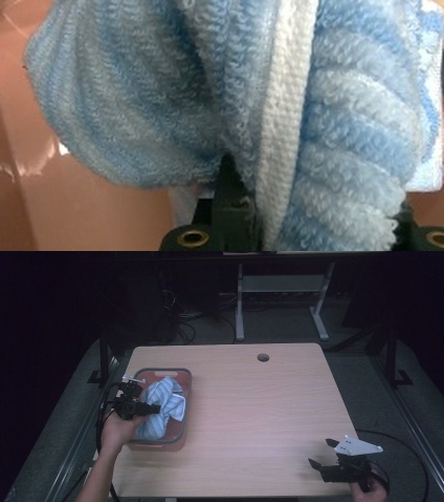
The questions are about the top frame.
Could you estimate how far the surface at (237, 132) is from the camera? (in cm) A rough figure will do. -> 8cm
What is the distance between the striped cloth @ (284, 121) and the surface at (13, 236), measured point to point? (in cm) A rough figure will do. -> 15cm
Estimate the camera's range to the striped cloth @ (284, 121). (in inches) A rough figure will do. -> 3in
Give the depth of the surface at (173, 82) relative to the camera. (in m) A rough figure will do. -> 0.09m
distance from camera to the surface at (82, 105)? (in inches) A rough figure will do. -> 4in
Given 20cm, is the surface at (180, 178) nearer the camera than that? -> Yes
